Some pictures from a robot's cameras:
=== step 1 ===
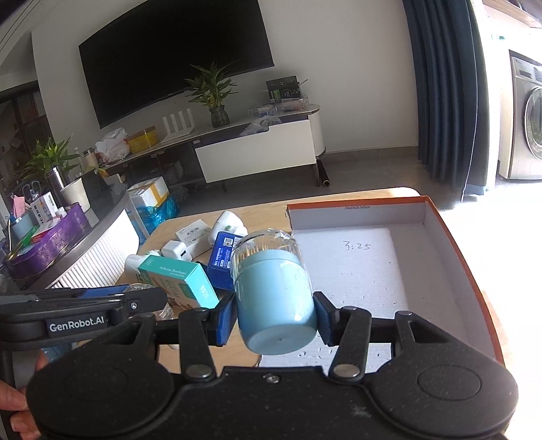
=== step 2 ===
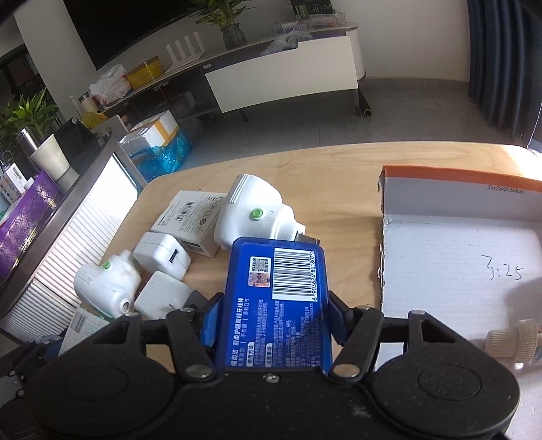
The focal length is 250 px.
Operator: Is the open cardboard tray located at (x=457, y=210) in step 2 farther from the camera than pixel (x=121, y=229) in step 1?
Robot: No
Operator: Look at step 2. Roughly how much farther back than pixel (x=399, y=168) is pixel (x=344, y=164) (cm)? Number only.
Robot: 9.5
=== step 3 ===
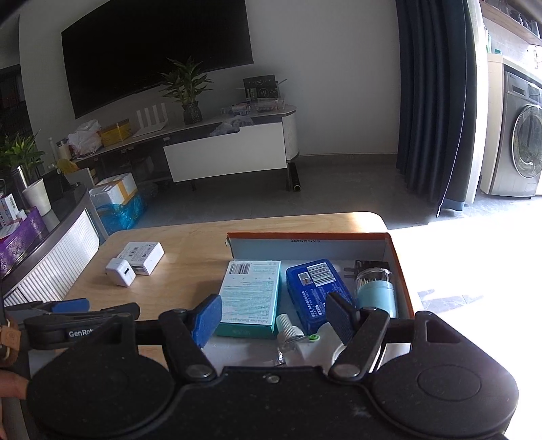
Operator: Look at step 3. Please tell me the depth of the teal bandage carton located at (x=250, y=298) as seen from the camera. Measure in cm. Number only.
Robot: 27.6
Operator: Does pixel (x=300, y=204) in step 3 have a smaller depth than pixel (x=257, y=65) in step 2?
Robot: No
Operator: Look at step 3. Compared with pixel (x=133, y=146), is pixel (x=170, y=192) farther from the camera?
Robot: Yes
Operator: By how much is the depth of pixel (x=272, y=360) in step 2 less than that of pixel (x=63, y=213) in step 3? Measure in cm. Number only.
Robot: 43.8
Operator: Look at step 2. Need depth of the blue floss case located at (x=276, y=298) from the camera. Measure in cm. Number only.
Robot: 12.0
